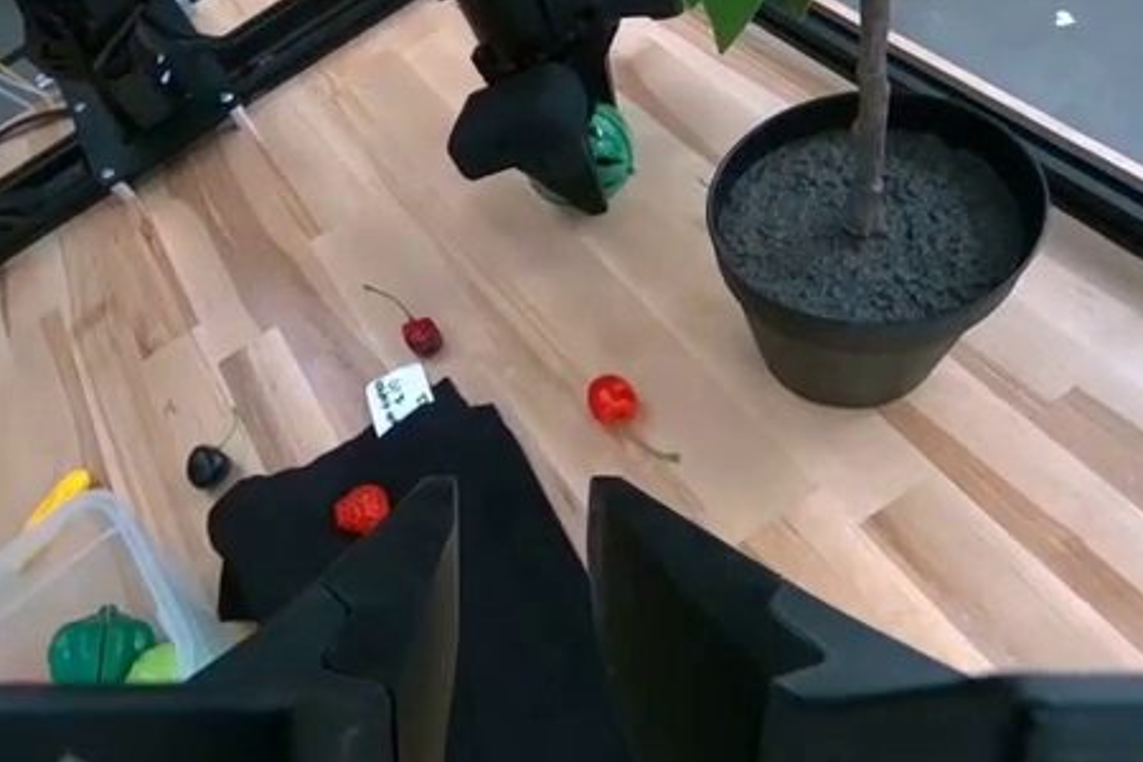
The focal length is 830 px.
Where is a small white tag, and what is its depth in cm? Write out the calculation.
Location: (402, 392)
Opposite edges: (372, 412), (425, 376)
Apparent size = sqrt((425 - 372)**2 + (412 - 376)**2) = 64 px
Physical size ~ 3.5 cm
Distance = focal length * physical size / apparent size = 830 * 3.5 / 64 = 45.4 cm
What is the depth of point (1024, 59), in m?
1.565
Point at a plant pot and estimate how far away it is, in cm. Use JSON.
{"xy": [849, 364], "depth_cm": 33.6}
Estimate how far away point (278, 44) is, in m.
0.668
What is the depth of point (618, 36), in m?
0.566
